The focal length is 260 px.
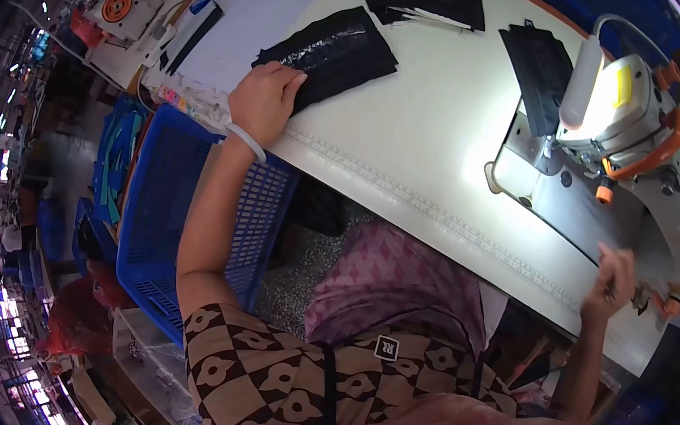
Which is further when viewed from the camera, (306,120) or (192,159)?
(192,159)

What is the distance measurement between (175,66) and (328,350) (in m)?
0.671

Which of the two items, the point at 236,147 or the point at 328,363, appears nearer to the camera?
the point at 328,363

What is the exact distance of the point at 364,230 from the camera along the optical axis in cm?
56.3

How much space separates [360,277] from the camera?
50.7 cm

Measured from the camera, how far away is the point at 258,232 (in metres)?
0.709

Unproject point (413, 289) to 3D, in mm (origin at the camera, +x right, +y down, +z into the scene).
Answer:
(139, 148, 471)

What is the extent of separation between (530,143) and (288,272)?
1.081 meters

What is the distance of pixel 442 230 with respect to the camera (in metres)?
0.310

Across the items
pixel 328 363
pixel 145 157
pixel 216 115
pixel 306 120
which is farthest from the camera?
pixel 145 157

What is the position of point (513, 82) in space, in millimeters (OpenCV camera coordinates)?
(258, -193, 287)

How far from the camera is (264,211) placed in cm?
69.4

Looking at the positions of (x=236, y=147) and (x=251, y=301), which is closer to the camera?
(x=236, y=147)

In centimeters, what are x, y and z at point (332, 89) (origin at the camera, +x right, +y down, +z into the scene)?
(-1.2, -17.0, 33.3)

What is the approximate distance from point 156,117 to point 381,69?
692 mm

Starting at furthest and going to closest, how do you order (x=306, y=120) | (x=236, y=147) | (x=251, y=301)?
(x=251, y=301), (x=306, y=120), (x=236, y=147)

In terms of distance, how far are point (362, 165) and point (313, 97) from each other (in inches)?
4.70

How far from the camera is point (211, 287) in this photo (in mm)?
318

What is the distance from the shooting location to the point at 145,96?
2.044 ft

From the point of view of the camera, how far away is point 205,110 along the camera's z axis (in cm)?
42.9

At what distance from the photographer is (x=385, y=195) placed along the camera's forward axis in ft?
1.069

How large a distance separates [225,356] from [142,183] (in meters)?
0.757

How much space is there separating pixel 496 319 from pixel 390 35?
0.598 meters
